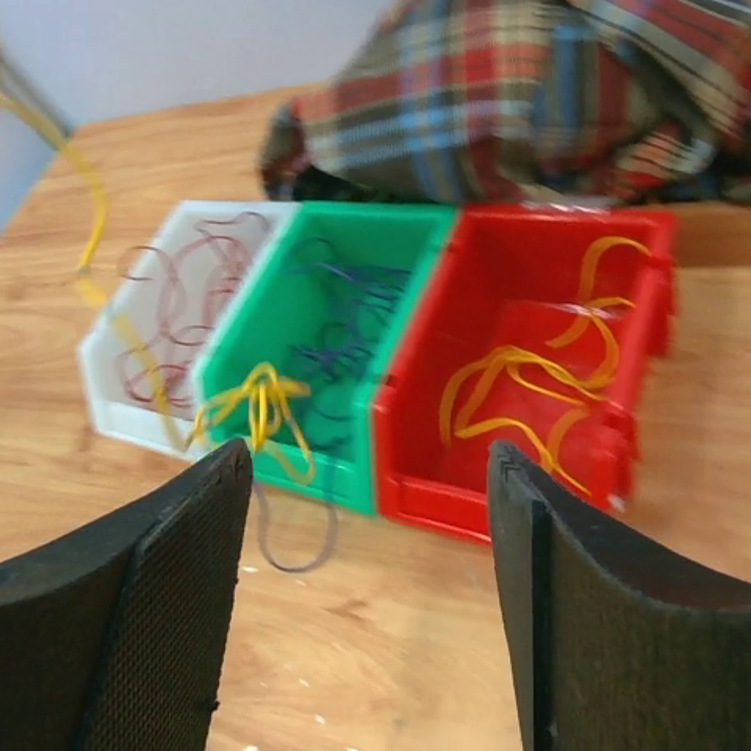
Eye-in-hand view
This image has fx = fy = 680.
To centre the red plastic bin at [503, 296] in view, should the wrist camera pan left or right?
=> Right.
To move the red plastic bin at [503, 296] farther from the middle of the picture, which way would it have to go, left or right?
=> Right.
